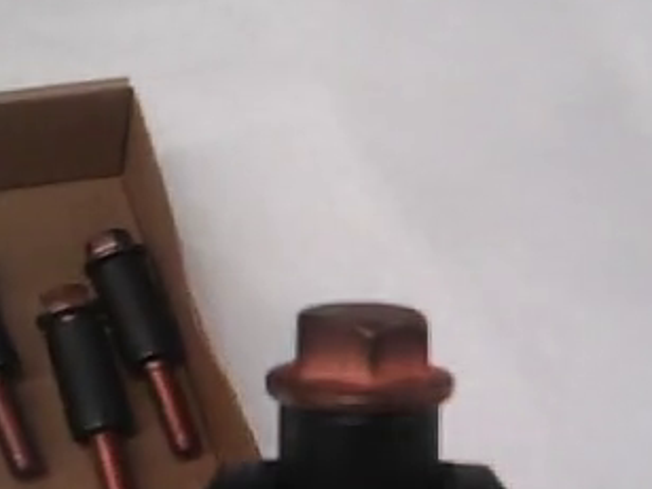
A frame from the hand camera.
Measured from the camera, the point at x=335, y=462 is 103 mm away.
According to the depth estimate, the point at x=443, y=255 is 353 mm from the camera.
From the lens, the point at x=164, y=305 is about 306 mm away.
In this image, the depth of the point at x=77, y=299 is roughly 302 mm.
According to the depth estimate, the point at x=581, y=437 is 334 mm from the camera.
